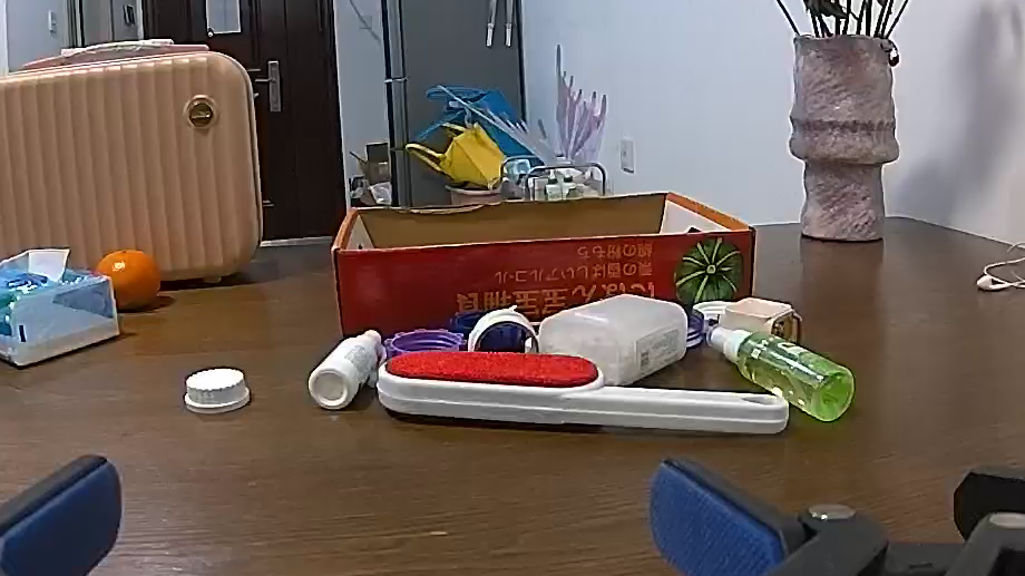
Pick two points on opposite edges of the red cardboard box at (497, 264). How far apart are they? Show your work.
Physical span ≈ 32.4 cm
Edge pixels: (333, 273), (755, 251)
Apparent span = √((755 − 333)² + (273 − 251)²) = 423 px
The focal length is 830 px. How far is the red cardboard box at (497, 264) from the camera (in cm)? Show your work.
Distance = focal length × physical span / apparent span = 830 × 32.4 / 423 = 63.6 cm
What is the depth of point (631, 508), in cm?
35.1
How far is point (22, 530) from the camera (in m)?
0.103
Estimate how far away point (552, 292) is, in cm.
61.0
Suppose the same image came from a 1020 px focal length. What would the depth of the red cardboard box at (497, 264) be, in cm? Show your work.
Distance = focal length × physical span / apparent span = 1020 × 32.4 / 423 = 78.1 cm
